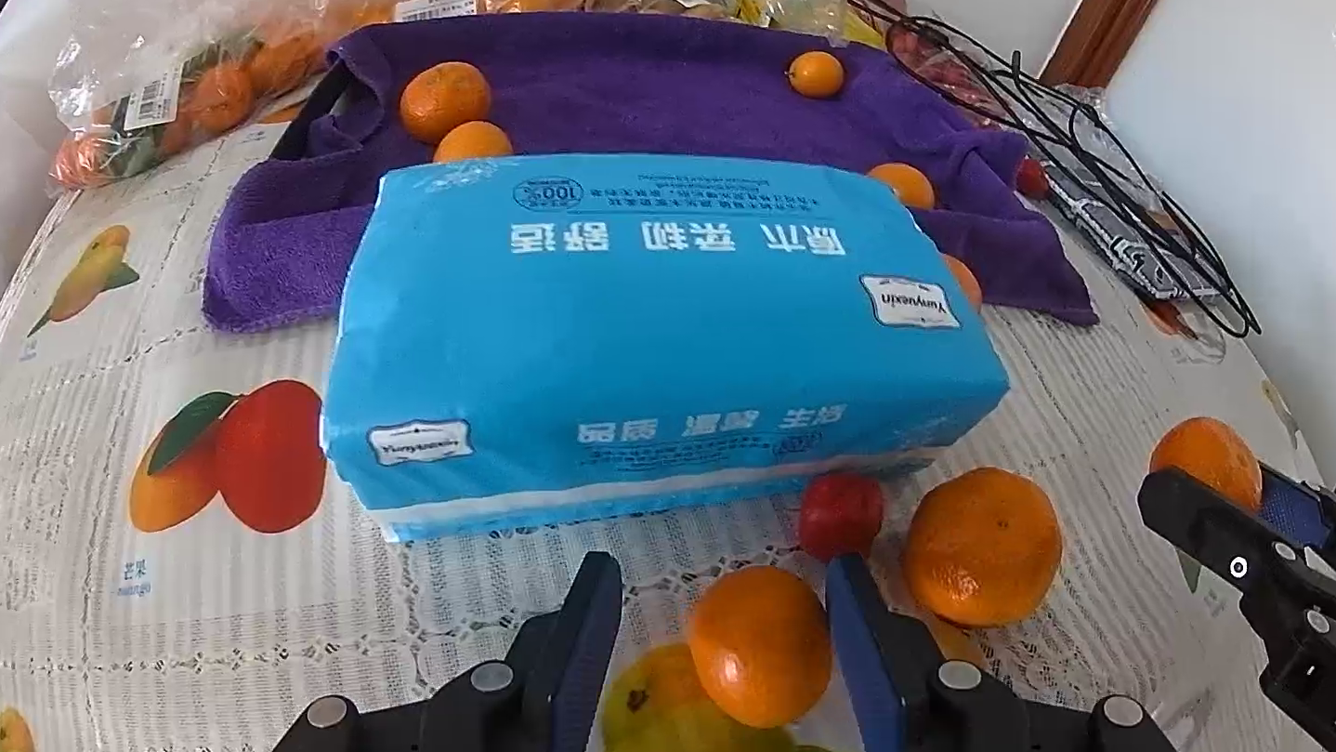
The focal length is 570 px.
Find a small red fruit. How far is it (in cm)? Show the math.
Location: (841, 513)
Edges: (799, 517), (882, 517)
Apparent size = 882 − 799 = 83 px
Physical size ≈ 2.1 cm
Distance from the camera = focal length × physical size ÷ apparent size = 570 × 2.1 ÷ 83 = 14.4 cm
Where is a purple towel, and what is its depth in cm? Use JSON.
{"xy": [578, 81], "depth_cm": 27.3}
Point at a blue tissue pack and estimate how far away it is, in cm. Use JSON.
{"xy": [568, 336], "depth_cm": 10.2}
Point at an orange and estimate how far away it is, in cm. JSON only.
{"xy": [980, 559], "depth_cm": 12.5}
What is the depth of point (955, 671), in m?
0.075
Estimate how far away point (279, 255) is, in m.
0.132
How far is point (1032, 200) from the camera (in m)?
0.328
